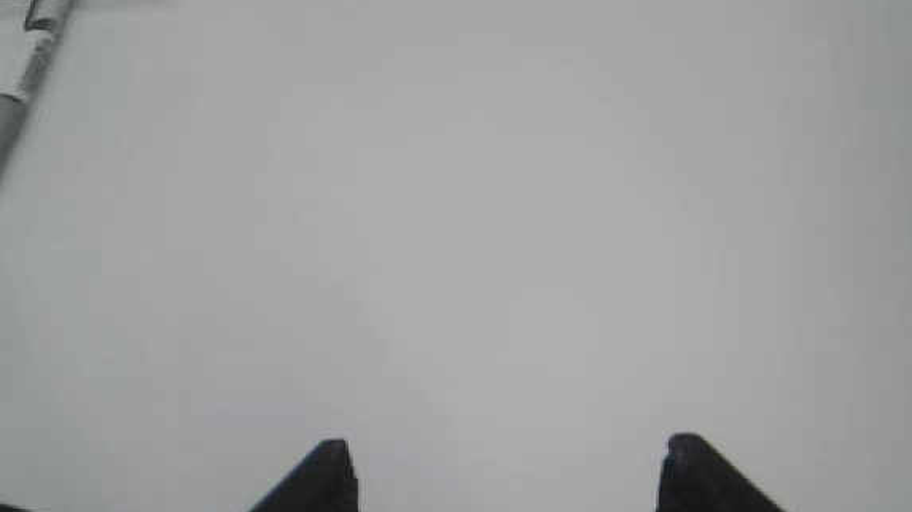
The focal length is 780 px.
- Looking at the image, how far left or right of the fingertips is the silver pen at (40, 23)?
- 199 millimetres left.
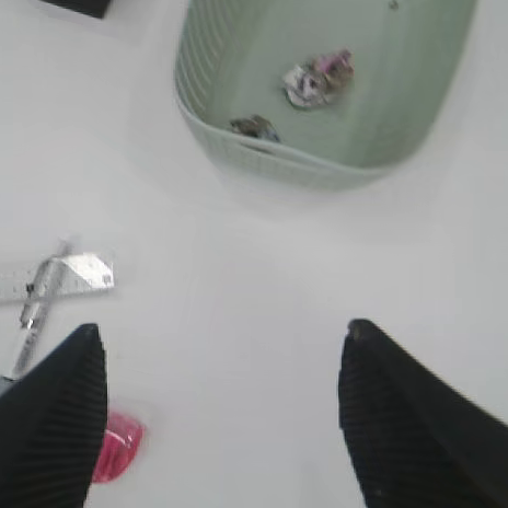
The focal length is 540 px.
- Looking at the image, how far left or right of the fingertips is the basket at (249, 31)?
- 28 millimetres right.
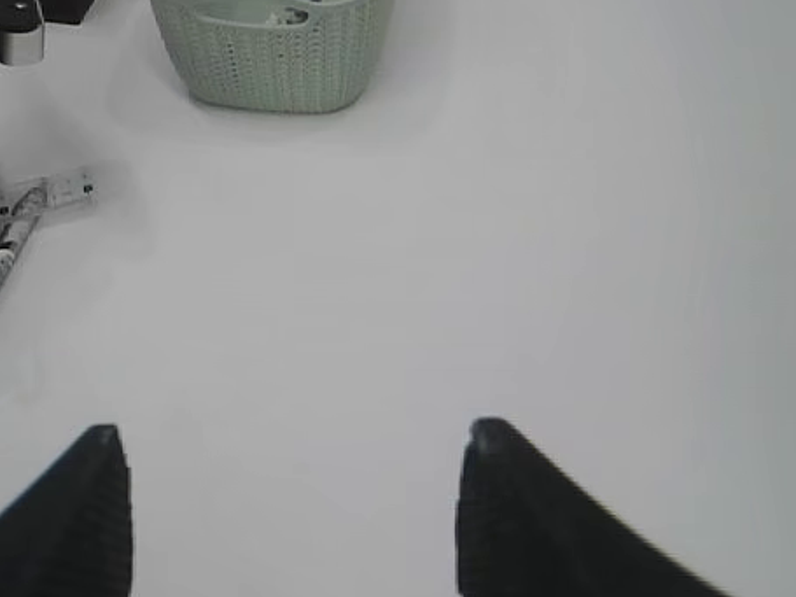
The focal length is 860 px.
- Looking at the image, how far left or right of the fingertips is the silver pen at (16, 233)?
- 152 millimetres left.
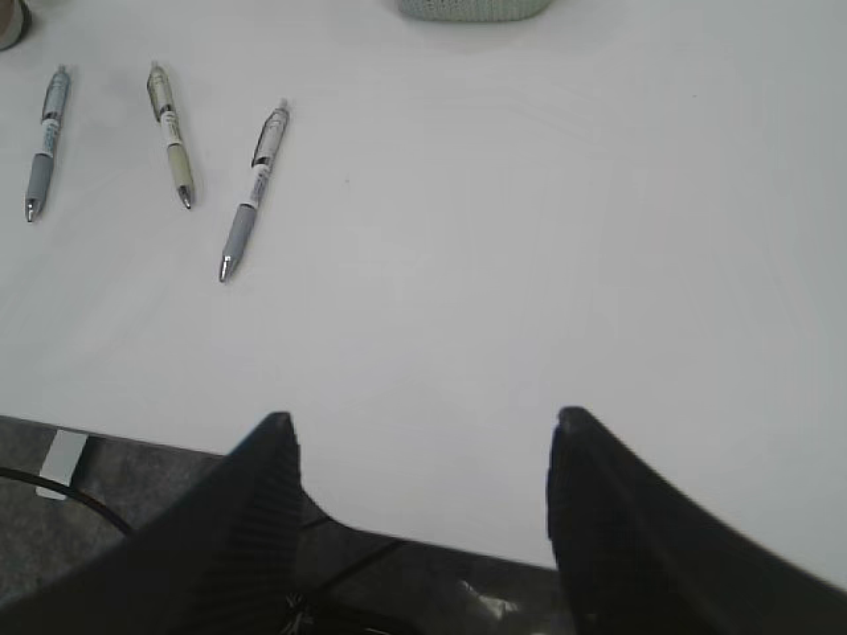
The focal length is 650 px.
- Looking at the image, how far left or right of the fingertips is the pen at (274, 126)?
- 96 millimetres left.
